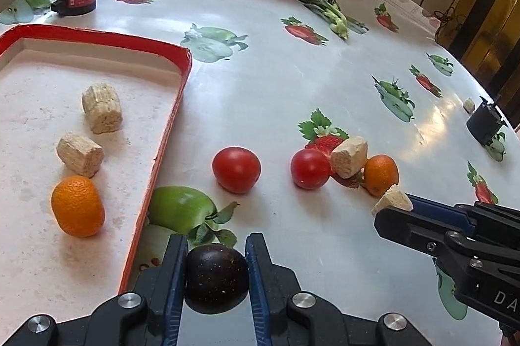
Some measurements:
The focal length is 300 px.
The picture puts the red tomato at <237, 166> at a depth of 0.20 metres.
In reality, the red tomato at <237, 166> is 0.03 metres wide.
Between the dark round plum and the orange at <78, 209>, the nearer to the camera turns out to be the dark round plum.
